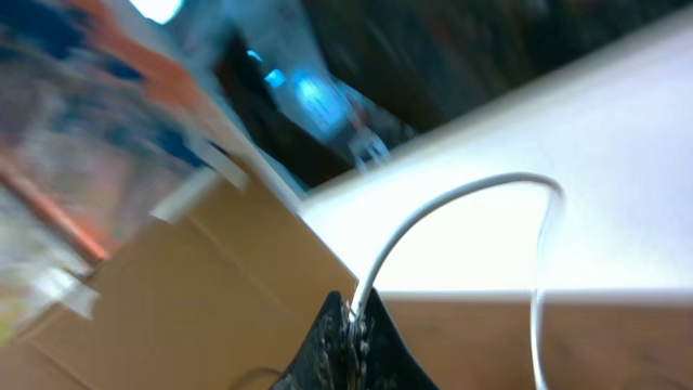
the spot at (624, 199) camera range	478 millimeters
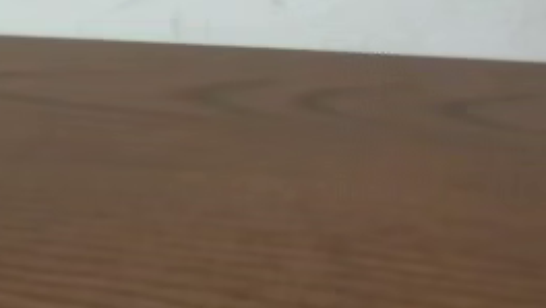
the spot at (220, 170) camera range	439 millimeters
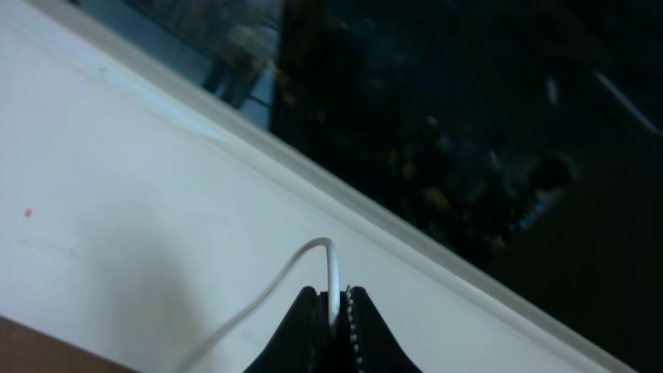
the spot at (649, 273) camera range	583 millimeters
